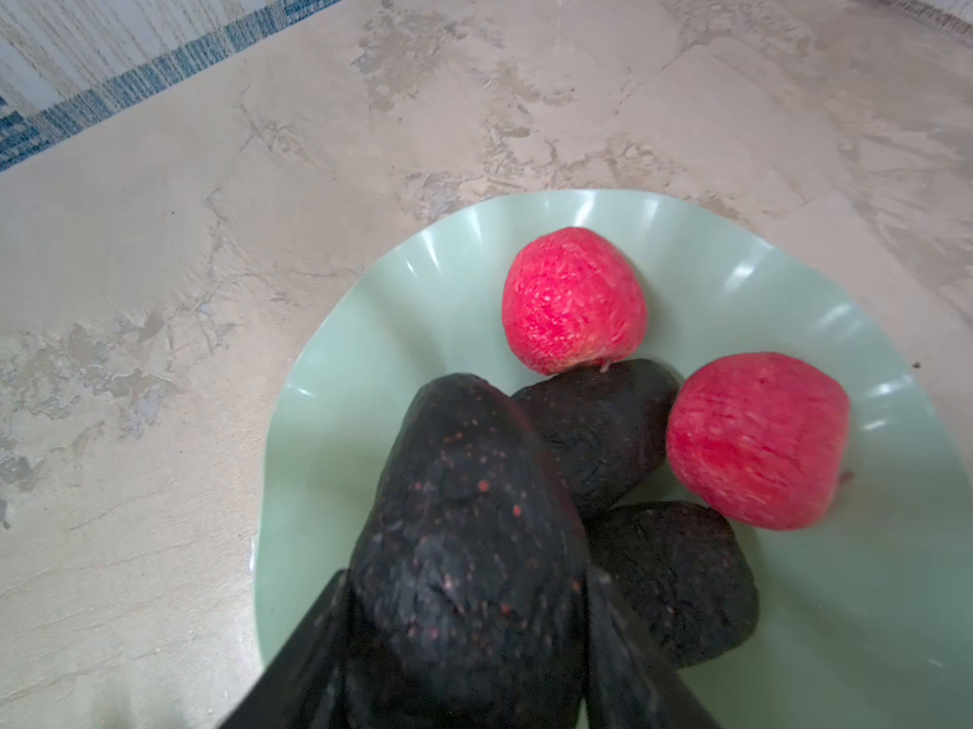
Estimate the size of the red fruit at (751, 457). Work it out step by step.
True size ≈ 5.3 cm
Edges: (737, 520), (775, 353)
Size in pixels = √((775 − 737)² + (520 − 353)²) = 171 px
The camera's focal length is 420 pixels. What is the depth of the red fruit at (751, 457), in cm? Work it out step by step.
Depth = focal length × true size ÷ size in pixels = 420 × 5.3 ÷ 171 = 13.0 cm
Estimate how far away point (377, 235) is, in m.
0.268
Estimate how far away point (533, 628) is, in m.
0.080
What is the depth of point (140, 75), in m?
0.398
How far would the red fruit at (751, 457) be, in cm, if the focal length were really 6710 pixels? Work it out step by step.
Depth = focal length × true size ÷ size in pixels = 6710 × 5.3 ÷ 171 = 208.0 cm
